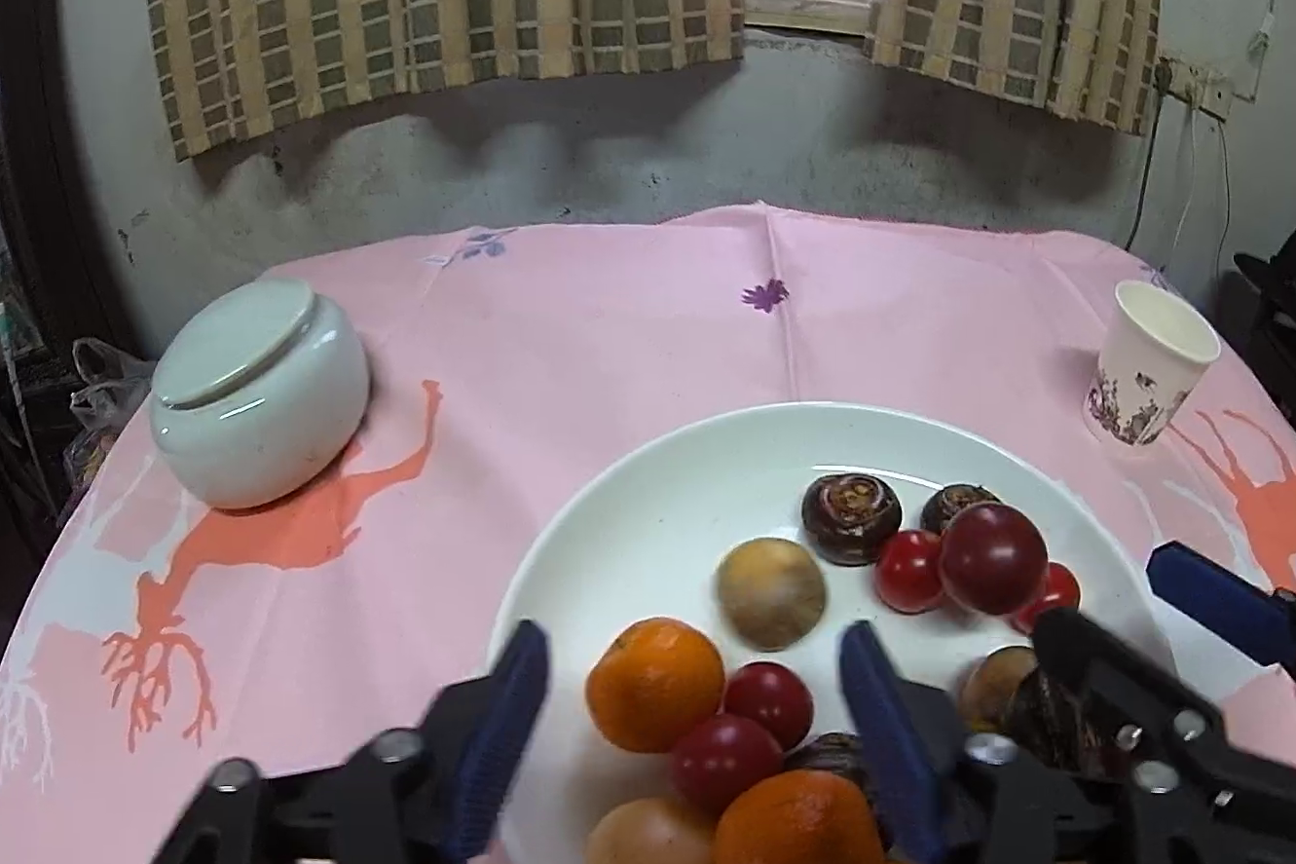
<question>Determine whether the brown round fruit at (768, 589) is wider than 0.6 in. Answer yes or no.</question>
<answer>Yes.</answer>
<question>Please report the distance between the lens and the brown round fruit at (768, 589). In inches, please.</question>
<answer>8.2</answer>
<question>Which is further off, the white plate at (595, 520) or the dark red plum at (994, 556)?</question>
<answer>white plate</answer>
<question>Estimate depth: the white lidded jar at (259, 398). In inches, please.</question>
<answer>9.1</answer>
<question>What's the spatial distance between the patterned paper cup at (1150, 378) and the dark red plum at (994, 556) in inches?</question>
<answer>6.9</answer>
